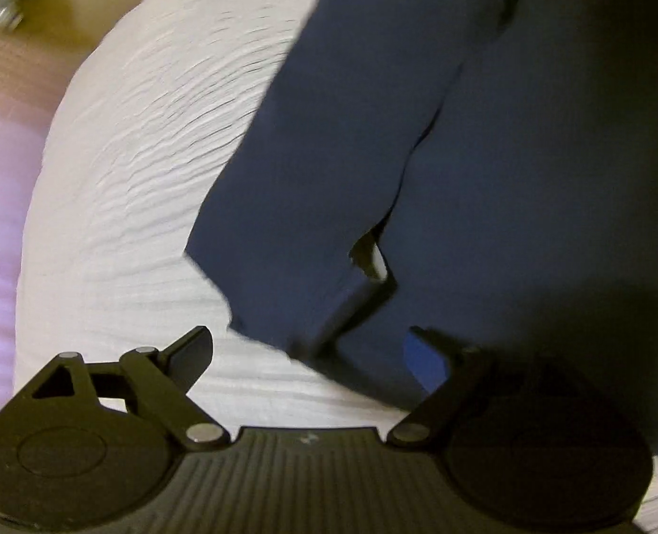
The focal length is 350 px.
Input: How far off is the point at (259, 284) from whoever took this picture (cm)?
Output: 24.1 cm
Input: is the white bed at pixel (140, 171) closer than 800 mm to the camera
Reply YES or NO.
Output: YES
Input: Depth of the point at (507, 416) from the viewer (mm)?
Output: 63 mm
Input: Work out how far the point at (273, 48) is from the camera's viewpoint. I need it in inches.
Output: 12.0 in
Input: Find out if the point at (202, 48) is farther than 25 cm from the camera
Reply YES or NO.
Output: YES
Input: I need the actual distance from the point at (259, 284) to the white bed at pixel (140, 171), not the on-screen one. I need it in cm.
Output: 28.9 cm
